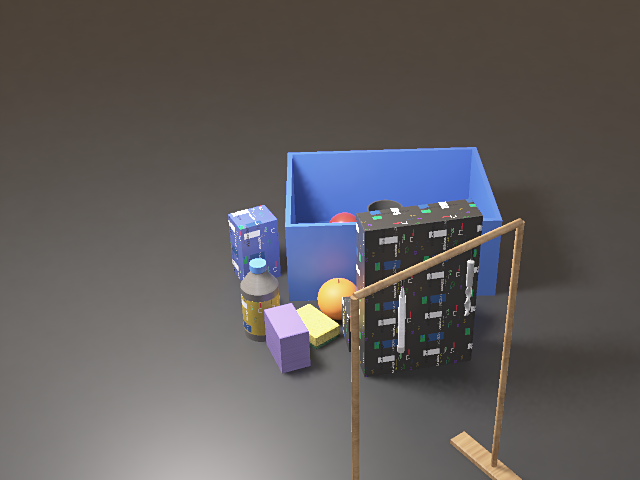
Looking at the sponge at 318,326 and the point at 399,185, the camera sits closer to the sponge at 318,326.
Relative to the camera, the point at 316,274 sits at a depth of 170 cm.
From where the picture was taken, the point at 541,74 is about 266 cm away.
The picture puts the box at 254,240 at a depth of 174 cm.
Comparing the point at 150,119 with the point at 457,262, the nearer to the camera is the point at 457,262.
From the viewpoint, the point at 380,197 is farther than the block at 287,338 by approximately 43 cm.
